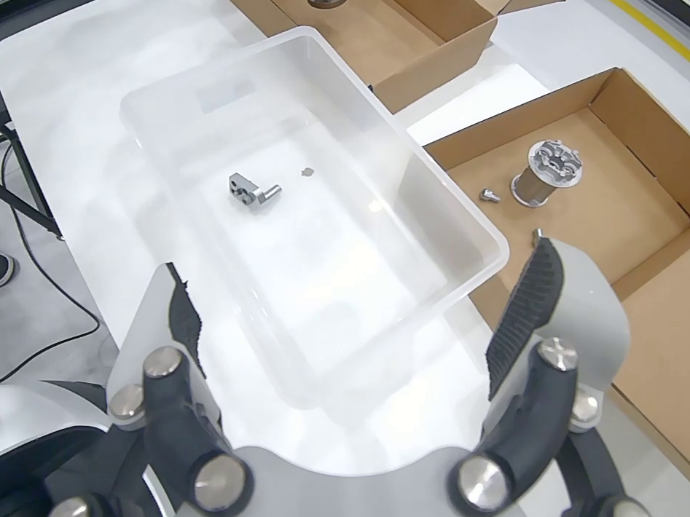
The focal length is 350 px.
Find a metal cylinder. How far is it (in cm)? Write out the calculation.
Position in the image: (554, 164)
Opposite edges: (511, 192), (575, 151)
Span in the image = sqrt((575 - 511)^2 + (192 - 151)^2) = 76 px
Real span: about 7.8 cm
Distance from the camera = focal length * real span / span in the image = 350 * 7.8 / 76 = 35.9 cm
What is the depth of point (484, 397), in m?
0.318
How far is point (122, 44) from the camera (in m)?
0.443
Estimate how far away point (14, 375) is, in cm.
82.9
